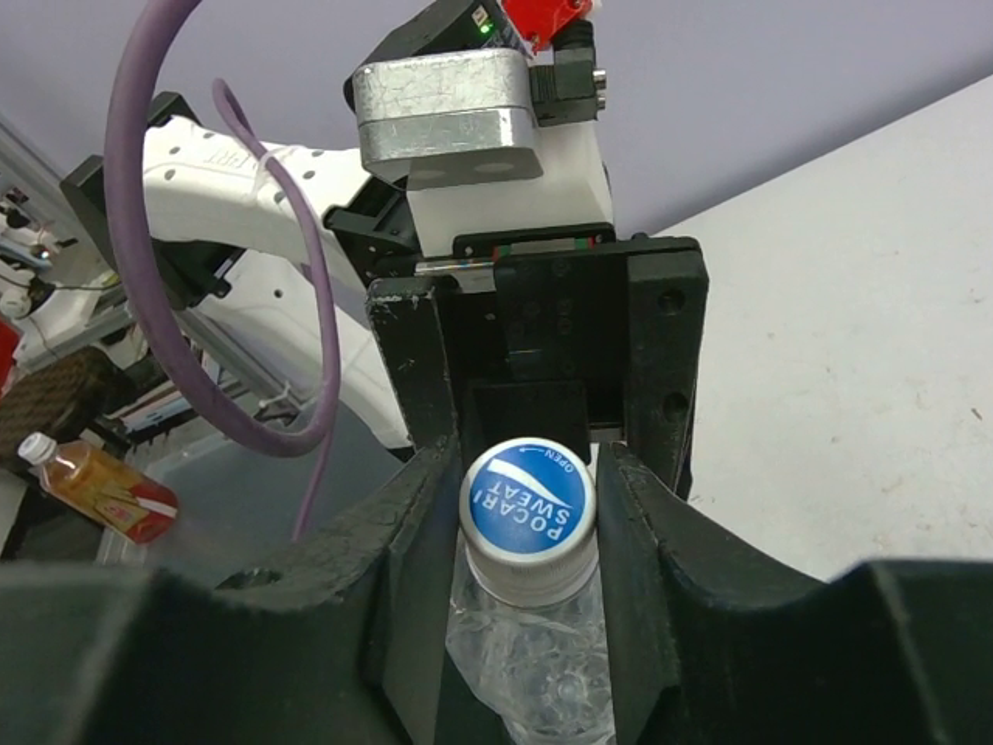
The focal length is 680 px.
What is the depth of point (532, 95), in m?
0.16
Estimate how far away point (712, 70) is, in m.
0.74
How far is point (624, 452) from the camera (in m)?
0.14
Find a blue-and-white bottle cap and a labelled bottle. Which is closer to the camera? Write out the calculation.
Blue-and-white bottle cap: pixel (528, 488), depth ≈ 14.4 cm
Labelled bottle: pixel (90, 480), depth ≈ 77.0 cm
Comparison: 14.4 < 77.0
Closer to the camera: blue-and-white bottle cap
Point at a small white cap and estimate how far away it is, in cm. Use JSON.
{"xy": [39, 446], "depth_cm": 76.7}
